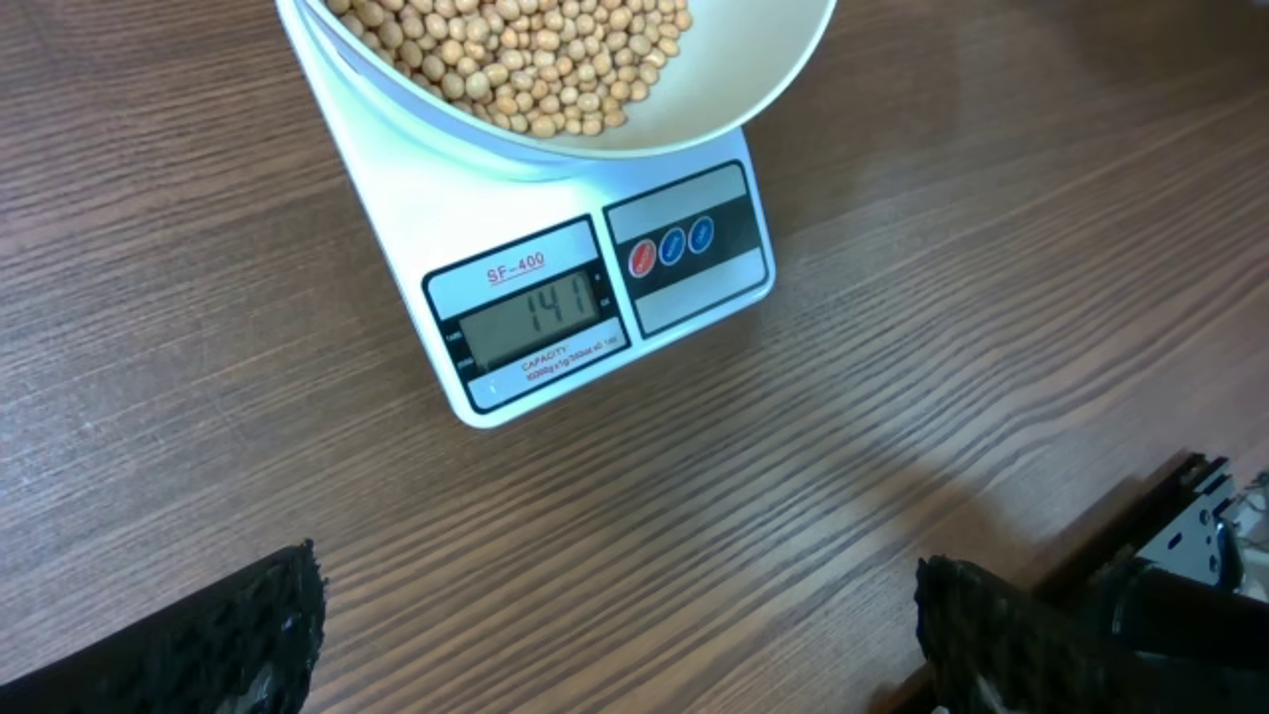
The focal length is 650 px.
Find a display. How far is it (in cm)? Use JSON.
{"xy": [518, 326], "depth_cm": 24.0}
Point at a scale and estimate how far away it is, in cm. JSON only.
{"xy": [566, 264], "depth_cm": 24.4}
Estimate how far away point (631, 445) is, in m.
0.28
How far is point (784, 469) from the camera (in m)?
0.32
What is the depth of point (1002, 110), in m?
0.36
